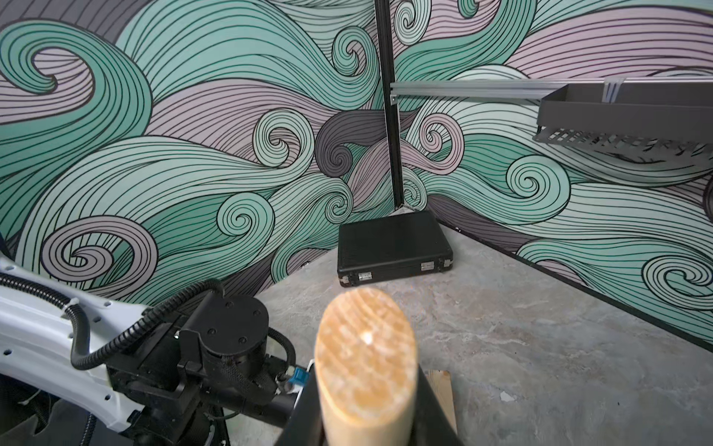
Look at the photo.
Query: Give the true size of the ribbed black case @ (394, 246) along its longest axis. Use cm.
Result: 29.8 cm
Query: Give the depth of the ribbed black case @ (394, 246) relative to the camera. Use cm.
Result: 68.9 cm
